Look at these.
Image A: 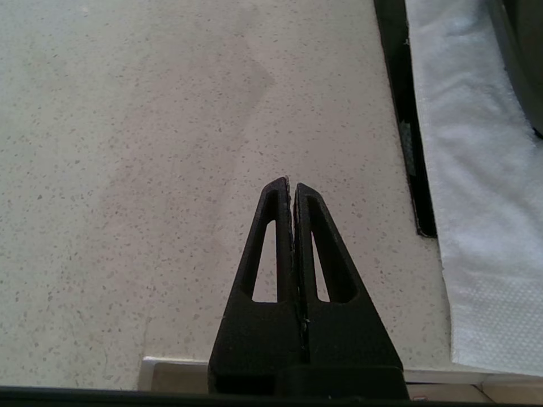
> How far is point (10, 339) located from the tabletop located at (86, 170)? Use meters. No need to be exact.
0.15
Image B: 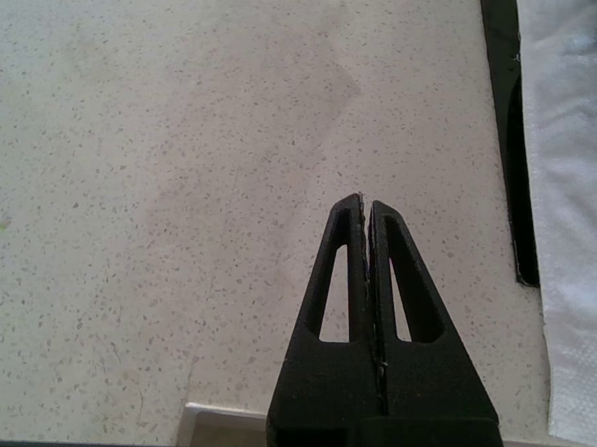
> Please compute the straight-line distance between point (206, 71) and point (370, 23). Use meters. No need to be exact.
0.17
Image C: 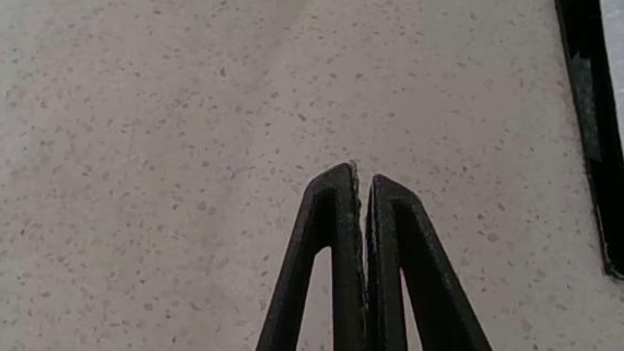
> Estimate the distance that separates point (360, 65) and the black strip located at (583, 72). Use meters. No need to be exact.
0.11
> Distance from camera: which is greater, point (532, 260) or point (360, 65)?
point (360, 65)
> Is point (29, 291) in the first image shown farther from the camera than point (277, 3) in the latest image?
no
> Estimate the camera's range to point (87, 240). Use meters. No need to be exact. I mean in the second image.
0.32
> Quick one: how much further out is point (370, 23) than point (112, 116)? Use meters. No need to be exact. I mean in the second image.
0.07
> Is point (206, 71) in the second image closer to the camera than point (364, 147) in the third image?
no
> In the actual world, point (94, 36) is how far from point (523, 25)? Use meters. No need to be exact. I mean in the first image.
0.46
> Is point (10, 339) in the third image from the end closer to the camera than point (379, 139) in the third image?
yes
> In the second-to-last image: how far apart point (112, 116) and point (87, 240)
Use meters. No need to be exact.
0.12
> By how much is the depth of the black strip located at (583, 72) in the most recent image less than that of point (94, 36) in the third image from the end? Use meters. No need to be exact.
0.07
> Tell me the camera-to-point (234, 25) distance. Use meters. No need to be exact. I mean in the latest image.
0.38
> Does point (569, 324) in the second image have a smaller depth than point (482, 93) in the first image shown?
yes
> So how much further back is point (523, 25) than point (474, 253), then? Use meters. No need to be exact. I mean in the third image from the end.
0.07
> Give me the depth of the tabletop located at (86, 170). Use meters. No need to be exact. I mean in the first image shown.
0.33
